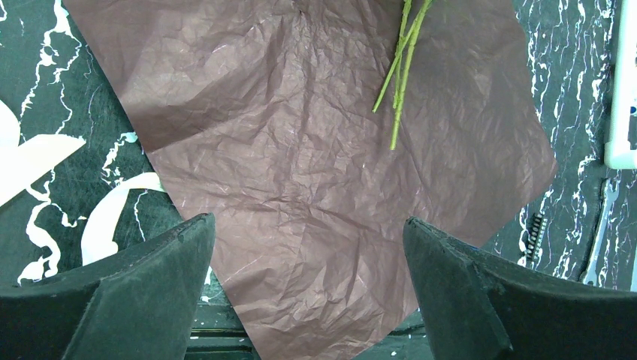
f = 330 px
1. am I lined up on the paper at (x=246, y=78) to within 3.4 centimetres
no
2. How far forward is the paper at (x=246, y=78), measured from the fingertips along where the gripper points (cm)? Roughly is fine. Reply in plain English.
To be level with the paper at (x=246, y=78), the gripper must still advance 20 centimetres.
